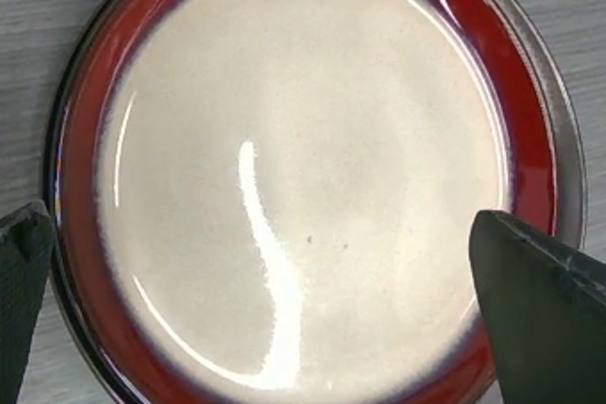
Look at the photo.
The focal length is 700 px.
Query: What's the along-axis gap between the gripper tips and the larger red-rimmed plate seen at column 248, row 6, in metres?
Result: 0.117 metres
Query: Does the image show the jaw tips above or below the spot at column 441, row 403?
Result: above
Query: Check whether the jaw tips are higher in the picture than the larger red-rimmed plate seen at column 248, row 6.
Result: no
